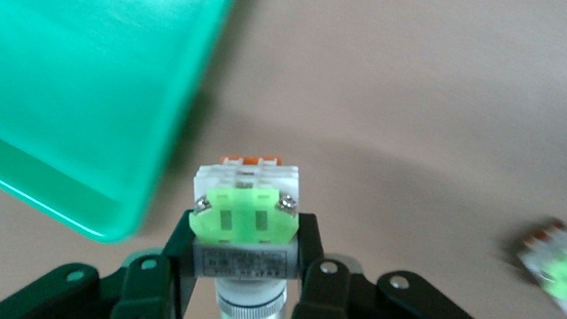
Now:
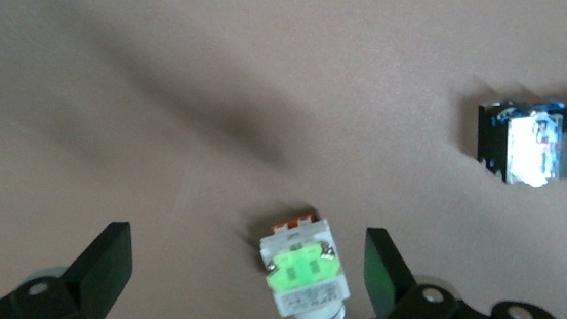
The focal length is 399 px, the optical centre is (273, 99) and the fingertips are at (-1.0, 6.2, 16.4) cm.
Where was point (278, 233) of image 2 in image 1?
[537, 248]
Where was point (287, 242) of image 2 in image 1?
[551, 254]
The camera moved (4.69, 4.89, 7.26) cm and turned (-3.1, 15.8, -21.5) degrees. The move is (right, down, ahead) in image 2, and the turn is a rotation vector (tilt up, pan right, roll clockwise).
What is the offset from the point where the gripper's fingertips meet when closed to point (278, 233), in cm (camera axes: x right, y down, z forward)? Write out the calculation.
In image 1: (537, 248)
Lens distortion: small
With the camera's turn undone = (537, 248) rotated by (3.1, -15.8, 21.5) degrees = (342, 266)
Parallax in x = 342 - 278 = 64 px
Pixels from centre = 342 - 273 = 69 px
Depth = (focal length * move right - pixels from centre * move ahead) / parallax = (399 * 4.69 - 69 * 7.26) / 64 = (1871.31 - 500.94) / 64 = 1370.37 / 64 = 21.4 cm
Right of the camera = (x - centre x) * depth / focal length = (278 - 273) * 21.4 / 399 = 0.3 cm
Down from the camera = (y - centre y) * depth / focal length = (233 - 99) * 21.4 / 399 = 7.2 cm
From the fingertips = (right, down, depth) - fingertips = (0.3, 7.2, 21.4) - (-1.0, 6.2, 16.4) = (1.3, 1.0, 5.0) cm
Between the fingers? no
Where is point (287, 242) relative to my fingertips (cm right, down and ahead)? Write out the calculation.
In image 1: (551, 254)
Lens distortion: small
With the camera's turn undone = (551, 254) rotated by (3.1, -15.8, 21.5) degrees = (350, 274)
Parallax in x = 350 - 287 = 63 px
Pixels from centre = 350 - 273 = 77 px
Depth = (focal length * move right - pixels from centre * move ahead) / parallax = (399 * 4.69 - 77 * 7.26) / 63 = (1871.31 - 559.02) / 63 = 1312.29 / 63 = 20.8 cm
Right of the camera = (x - centre x) * depth / focal length = (287 - 273) * 20.8 / 399 = 0.7 cm
Down from the camera = (y - centre y) * depth / focal length = (242 - 99) * 20.8 / 399 = 7.5 cm
From the fingertips = (right, down, depth) - fingertips = (0.7, 7.5, 20.8) - (-1.0, 6.2, 16.4) = (1.7, 1.3, 4.4) cm
Between the fingers? no
